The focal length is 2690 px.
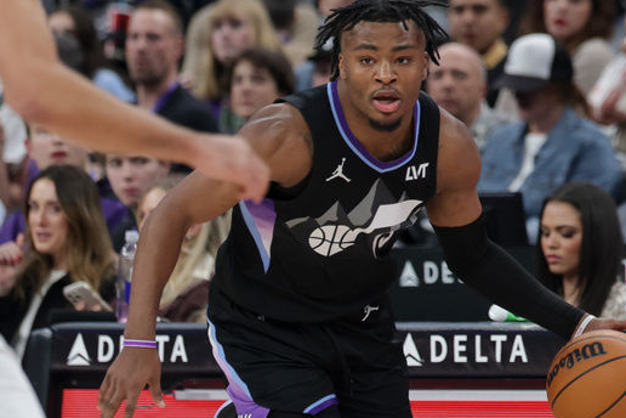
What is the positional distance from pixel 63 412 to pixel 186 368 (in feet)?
2.08

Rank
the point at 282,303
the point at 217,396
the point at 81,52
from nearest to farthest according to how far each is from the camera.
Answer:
1. the point at 282,303
2. the point at 217,396
3. the point at 81,52

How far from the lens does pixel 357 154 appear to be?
8.31 meters

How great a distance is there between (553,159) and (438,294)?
241 cm

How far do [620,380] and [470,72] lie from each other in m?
7.42

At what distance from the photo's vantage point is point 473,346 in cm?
1020

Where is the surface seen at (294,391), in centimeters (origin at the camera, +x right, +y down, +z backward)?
(-6, 57, -833)

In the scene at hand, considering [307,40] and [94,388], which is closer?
[94,388]

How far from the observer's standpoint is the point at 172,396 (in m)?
10.8

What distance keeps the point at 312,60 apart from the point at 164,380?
789 centimetres

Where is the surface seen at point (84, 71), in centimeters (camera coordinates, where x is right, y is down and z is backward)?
(-164, -99, -1935)

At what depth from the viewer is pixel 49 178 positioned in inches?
553

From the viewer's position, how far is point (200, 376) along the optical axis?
1071 cm

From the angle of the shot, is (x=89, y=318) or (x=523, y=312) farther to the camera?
(x=89, y=318)

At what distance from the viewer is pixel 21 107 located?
17.2 ft

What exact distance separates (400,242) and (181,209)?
6.73 m

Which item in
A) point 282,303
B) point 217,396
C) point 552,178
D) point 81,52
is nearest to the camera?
point 282,303

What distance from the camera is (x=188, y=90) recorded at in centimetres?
1885

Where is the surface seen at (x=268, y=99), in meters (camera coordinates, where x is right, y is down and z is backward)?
(-0.28, -0.68, -16.76)

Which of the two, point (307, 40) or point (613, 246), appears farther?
point (307, 40)

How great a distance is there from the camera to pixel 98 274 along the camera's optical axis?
13652 millimetres

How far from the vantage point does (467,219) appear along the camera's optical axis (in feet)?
29.3

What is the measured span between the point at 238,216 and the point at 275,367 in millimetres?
538
